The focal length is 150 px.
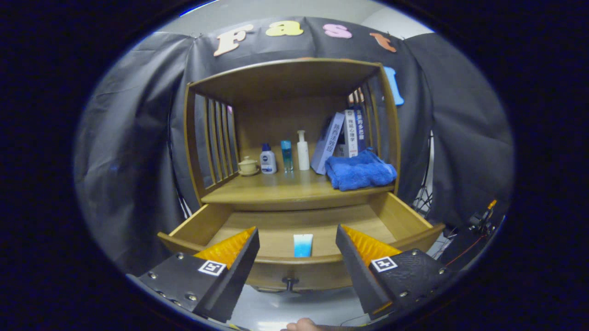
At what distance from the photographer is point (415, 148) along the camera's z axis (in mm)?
717

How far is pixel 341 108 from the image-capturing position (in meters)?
0.61

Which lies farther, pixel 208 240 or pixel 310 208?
pixel 310 208

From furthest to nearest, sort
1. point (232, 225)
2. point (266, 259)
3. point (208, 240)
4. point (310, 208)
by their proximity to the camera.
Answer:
point (310, 208)
point (232, 225)
point (208, 240)
point (266, 259)

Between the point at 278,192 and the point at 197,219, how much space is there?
236 mm

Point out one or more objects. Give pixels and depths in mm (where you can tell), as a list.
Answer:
- wooden cabinet [294, 138]: 660 mm
- small blue-and-white tube [303, 245]
- countertop [285, 188]: 436 mm
- saucer [248, 166]: 601 mm
- drawer [414, 220]: 221 mm

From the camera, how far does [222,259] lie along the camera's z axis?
3.04 inches

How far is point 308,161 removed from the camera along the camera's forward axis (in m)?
0.65

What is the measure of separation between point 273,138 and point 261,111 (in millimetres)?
161

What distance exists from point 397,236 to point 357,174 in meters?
0.21

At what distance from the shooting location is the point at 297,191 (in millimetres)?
402

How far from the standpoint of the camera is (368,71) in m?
0.33

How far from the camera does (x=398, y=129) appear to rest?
31.2 centimetres

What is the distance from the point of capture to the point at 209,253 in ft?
0.27

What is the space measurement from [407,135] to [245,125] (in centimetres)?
88.9

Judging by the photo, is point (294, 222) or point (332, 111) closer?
point (294, 222)

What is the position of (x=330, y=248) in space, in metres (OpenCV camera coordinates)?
(0.077, 0.202, 0.301)

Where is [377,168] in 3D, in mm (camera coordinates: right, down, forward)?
(204, -9, 350)
